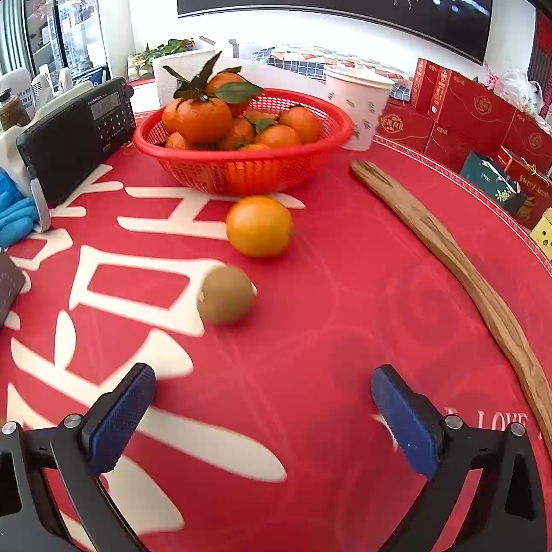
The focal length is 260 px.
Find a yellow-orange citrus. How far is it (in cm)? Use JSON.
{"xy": [260, 226], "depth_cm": 12.7}
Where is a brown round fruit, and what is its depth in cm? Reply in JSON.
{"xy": [226, 295], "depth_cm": 11.3}
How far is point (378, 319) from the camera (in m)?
0.129
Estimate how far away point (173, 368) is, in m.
0.115
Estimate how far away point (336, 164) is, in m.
0.213
